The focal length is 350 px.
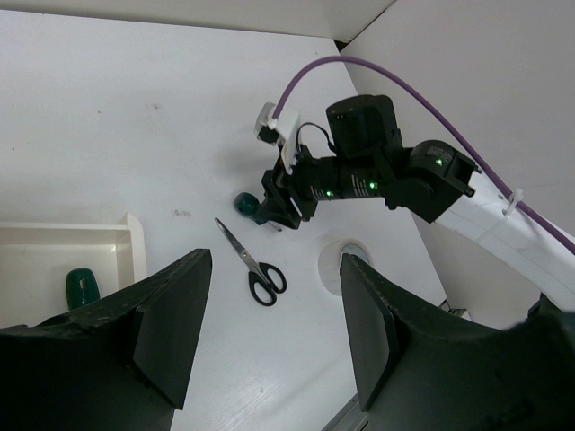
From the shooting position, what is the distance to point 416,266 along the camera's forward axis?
2.666 ft

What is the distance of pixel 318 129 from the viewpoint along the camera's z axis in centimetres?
73.9

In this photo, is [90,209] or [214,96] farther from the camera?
[214,96]

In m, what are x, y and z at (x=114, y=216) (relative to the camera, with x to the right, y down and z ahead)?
(-0.219, -0.002, 0.444)

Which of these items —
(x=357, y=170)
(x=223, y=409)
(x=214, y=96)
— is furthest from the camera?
(x=214, y=96)

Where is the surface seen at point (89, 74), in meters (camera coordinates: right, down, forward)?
(-0.269, -0.196, 0.474)

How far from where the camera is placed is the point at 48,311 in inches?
14.50

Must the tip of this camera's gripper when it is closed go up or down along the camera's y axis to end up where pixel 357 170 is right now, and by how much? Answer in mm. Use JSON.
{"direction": "up", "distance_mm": 74}

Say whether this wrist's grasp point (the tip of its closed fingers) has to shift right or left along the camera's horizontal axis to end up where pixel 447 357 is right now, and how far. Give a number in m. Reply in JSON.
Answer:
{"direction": "right", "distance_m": 0.028}

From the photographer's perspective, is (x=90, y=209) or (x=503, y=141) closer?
(x=90, y=209)

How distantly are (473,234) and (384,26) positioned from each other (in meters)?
0.650

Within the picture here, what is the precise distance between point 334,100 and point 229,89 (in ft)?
0.937

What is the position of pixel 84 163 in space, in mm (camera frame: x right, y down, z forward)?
(-255, -69, 439)

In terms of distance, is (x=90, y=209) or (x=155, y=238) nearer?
(x=90, y=209)

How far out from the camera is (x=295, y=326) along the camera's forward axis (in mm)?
563

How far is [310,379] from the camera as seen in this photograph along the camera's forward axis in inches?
21.73

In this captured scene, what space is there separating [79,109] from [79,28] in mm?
127

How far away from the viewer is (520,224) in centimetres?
35.9

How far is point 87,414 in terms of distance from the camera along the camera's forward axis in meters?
0.065

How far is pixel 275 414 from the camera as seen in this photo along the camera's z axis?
500 mm

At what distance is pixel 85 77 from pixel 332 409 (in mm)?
611

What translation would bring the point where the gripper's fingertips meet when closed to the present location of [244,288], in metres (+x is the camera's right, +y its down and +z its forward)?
(-0.058, 0.088, 0.378)

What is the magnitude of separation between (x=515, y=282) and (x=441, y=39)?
1.826ft

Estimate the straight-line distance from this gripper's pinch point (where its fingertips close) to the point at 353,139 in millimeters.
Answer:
278

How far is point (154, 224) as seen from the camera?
1.550ft

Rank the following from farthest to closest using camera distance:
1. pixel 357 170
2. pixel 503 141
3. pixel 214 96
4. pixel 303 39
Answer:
1. pixel 303 39
2. pixel 503 141
3. pixel 214 96
4. pixel 357 170

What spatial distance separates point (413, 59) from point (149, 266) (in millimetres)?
721
